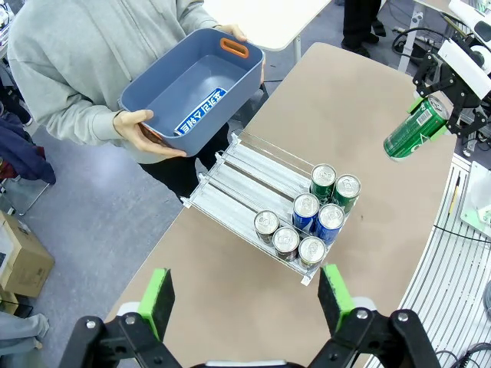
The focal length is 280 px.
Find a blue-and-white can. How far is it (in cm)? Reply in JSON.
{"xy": [330, 222], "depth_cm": 50.5}
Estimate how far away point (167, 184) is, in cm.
98.0
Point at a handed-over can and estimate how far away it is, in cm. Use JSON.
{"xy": [430, 115], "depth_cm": 34.0}
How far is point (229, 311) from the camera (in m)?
0.595
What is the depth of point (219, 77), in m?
0.630
